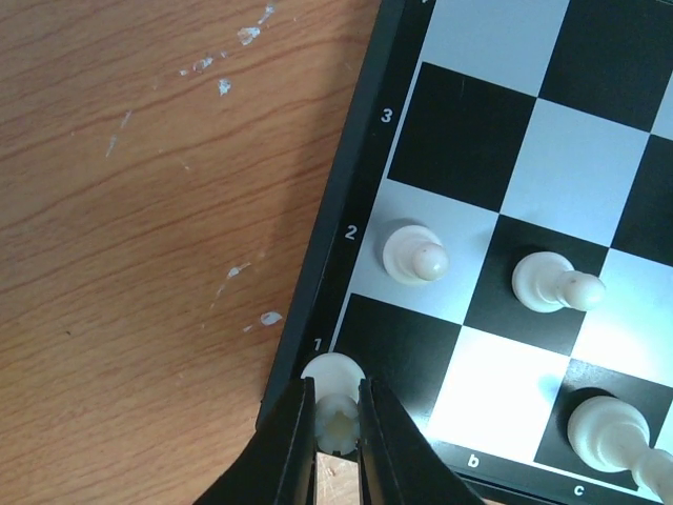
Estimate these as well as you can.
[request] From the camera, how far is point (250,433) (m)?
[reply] 0.131 m
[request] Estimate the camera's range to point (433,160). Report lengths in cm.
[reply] 10.8 cm
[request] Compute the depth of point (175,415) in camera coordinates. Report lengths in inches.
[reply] 5.1 in
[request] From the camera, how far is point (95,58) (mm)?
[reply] 121 mm
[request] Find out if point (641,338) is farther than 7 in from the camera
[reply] No
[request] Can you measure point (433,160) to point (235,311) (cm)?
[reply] 7.4 cm
